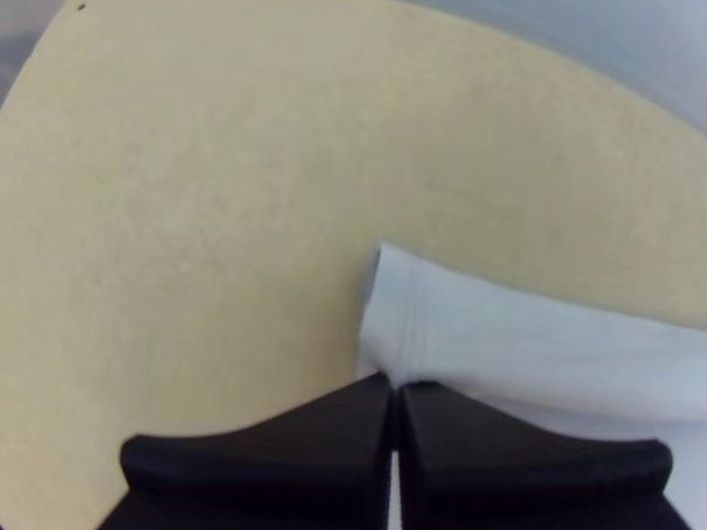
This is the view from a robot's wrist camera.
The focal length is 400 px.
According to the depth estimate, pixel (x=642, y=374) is 18 centimetres from the camera.
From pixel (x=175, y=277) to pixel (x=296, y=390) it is 7 centimetres.
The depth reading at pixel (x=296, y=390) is 16 centimetres.
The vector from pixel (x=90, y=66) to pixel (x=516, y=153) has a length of 27 centimetres.
